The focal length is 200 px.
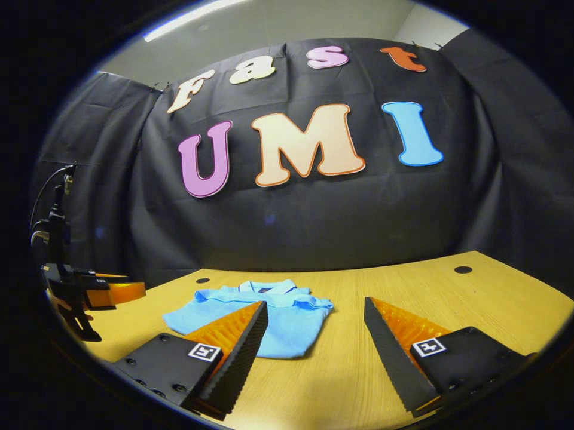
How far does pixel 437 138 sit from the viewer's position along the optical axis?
1.506 ft

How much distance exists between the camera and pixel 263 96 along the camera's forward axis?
64.5cm

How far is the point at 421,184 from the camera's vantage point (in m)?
0.493

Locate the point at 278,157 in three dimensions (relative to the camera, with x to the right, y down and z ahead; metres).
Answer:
(-0.031, -0.216, 0.614)

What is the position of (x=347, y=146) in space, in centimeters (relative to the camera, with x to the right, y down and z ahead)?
(18.9, -25.5, 56.1)

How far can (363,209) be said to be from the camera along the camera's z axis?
0.554 m

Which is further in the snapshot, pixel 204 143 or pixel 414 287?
pixel 204 143

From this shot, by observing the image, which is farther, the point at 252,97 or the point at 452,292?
the point at 252,97

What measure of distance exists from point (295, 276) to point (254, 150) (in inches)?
19.85

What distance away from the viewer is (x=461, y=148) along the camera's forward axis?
16.93 inches

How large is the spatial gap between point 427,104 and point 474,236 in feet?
1.973

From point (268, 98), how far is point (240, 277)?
2.583ft

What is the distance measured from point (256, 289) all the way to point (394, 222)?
1.580ft

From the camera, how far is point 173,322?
12.12 inches

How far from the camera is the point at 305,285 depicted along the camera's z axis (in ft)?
1.637

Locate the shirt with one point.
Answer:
(285,319)

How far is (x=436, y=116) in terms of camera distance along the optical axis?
45.1cm

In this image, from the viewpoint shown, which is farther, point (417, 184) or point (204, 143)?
point (204, 143)
